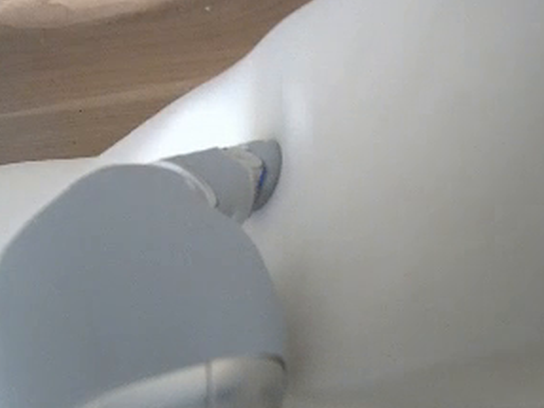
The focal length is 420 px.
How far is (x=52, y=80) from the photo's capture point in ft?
1.18

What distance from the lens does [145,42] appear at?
29.9 cm

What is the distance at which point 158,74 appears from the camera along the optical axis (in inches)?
12.55

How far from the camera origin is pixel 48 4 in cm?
29.9

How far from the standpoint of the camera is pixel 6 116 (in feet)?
1.40

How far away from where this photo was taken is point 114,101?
0.36 meters

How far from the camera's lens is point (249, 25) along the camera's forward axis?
264 millimetres

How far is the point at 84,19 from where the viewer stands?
0.980ft

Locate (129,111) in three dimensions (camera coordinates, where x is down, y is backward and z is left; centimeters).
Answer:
(-7.2, -36.3, 12.1)

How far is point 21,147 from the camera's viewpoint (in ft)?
1.52
